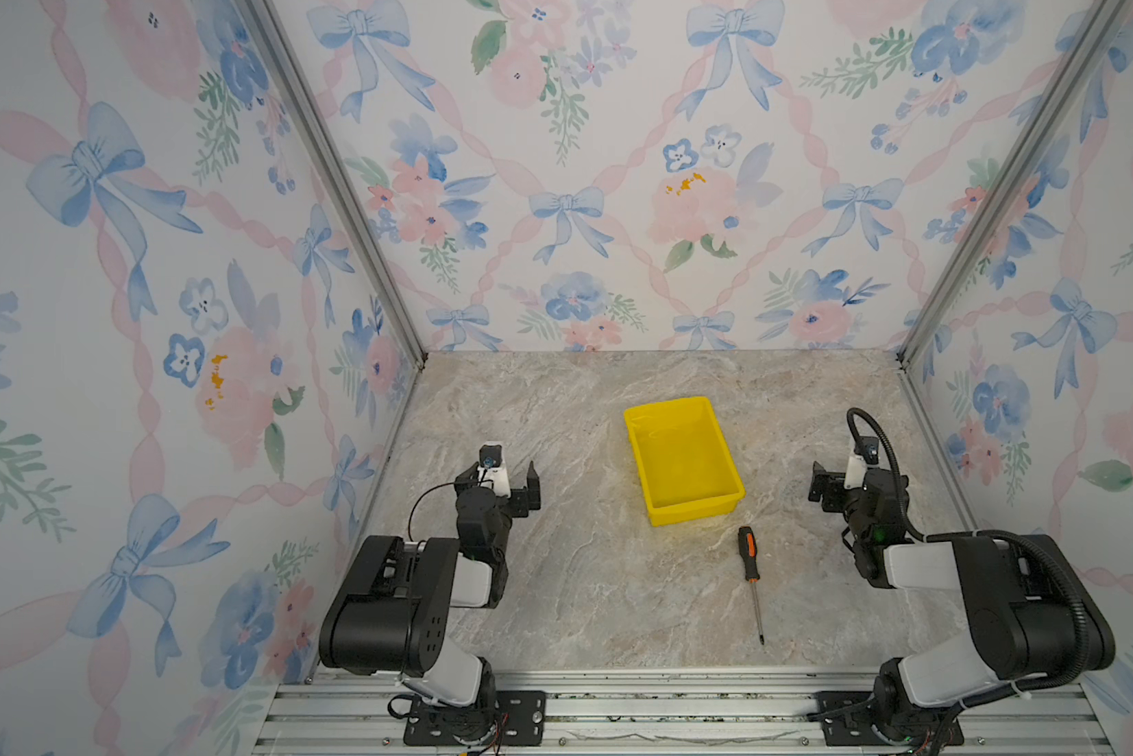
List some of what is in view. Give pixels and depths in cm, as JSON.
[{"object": "aluminium base rail", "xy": [598, 731], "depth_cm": 75.1}]
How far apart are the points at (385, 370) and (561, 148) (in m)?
0.611
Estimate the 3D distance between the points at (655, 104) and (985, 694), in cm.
92.6
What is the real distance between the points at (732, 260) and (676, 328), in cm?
21.4
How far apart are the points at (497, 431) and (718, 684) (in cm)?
63.6
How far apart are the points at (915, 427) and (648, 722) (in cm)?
79.8
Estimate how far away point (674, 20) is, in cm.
75.9
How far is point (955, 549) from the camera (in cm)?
52.2
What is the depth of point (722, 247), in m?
1.050
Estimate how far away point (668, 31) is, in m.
0.771
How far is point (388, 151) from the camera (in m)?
0.886
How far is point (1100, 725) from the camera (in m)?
0.753
